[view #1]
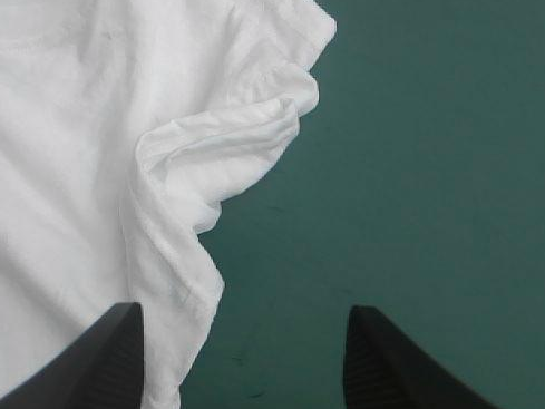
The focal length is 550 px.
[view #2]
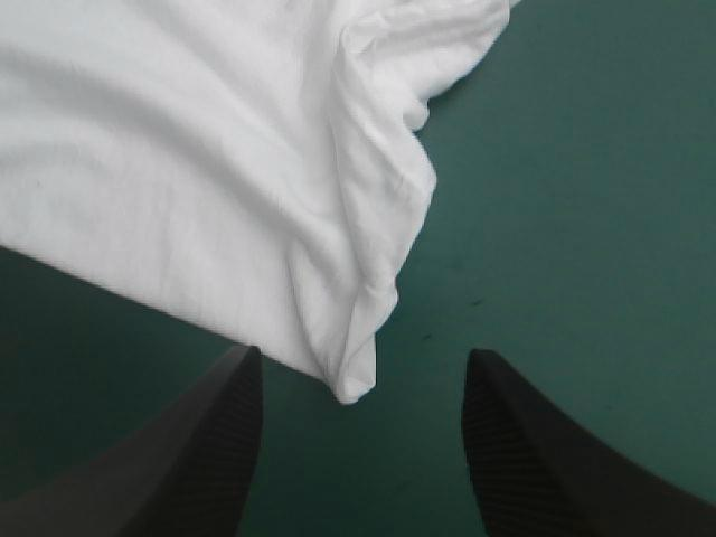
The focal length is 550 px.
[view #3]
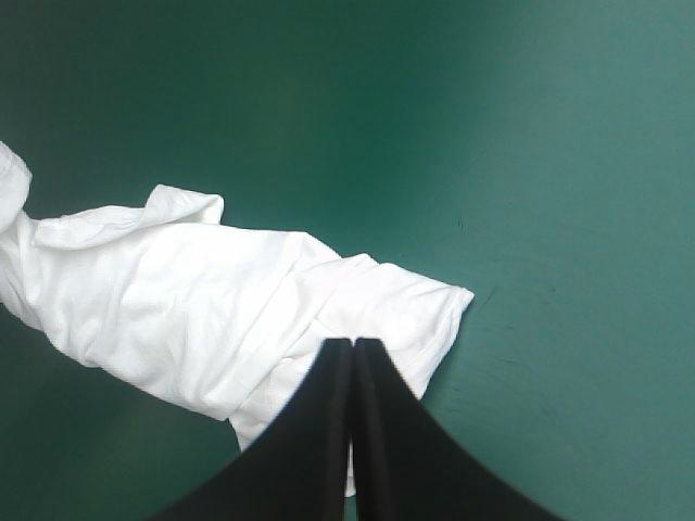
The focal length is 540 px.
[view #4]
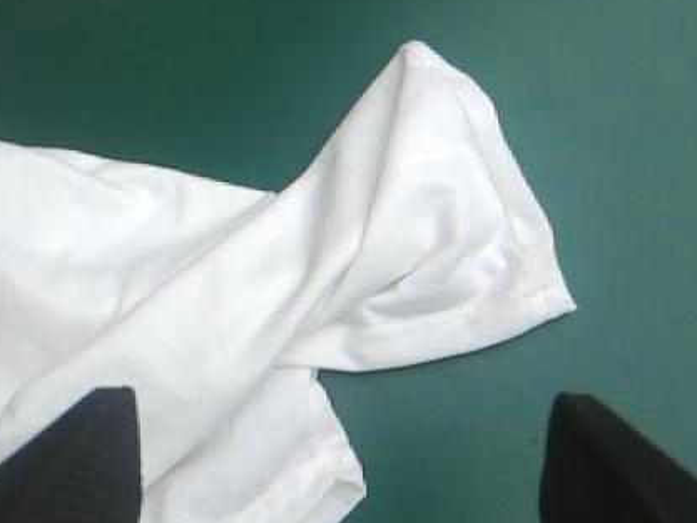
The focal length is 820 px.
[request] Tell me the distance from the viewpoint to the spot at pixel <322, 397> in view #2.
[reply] 294 millimetres
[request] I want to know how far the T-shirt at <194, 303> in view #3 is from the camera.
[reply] 389 millimetres
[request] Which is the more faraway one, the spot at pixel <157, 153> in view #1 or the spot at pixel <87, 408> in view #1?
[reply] The spot at pixel <157, 153> in view #1
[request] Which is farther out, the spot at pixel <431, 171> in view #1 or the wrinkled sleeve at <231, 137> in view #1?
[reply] The spot at pixel <431, 171> in view #1
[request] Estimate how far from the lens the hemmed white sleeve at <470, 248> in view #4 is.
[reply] 367 millimetres
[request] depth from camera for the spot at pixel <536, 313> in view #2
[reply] 293 millimetres
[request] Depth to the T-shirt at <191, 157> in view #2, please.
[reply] 292 millimetres
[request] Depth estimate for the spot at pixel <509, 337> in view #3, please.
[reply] 343 millimetres
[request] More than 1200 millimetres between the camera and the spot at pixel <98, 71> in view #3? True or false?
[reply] False
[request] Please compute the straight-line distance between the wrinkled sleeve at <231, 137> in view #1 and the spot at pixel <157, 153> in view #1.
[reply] 36 millimetres
